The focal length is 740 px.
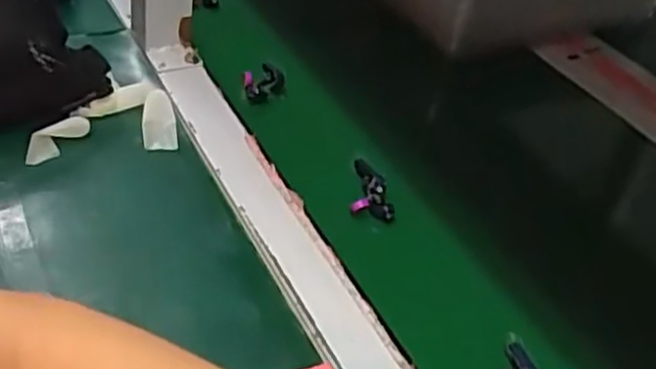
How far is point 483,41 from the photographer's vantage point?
2.172 feet

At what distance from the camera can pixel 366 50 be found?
707 mm

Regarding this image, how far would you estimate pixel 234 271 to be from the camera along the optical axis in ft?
1.43

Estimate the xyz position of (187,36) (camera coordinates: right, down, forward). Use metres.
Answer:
(-0.118, -0.124, 0.611)

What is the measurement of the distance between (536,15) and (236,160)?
0.32m

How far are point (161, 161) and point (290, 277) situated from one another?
0.450 feet

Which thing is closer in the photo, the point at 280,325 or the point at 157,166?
the point at 280,325

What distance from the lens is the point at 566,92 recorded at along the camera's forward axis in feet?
2.45

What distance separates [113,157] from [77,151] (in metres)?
0.03

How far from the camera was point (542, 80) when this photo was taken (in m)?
0.72

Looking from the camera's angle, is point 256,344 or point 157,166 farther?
point 157,166

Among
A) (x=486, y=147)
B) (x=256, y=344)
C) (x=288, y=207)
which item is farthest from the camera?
(x=486, y=147)

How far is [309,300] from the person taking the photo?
42.8 cm

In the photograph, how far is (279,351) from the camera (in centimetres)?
39.3

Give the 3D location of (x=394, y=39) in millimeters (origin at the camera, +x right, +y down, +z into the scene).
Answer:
(60, -134, 695)

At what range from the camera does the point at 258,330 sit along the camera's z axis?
405 mm

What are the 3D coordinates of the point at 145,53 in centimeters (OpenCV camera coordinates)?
(-15.1, -10.9, 60.2)

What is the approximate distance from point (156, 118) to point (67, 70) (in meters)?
0.07

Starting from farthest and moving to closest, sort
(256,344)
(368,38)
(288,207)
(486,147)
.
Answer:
(486,147), (368,38), (288,207), (256,344)

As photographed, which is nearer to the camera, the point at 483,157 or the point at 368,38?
the point at 368,38

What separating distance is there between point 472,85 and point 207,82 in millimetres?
252

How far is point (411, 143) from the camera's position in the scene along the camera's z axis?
0.75 m

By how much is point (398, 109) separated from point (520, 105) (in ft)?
0.41
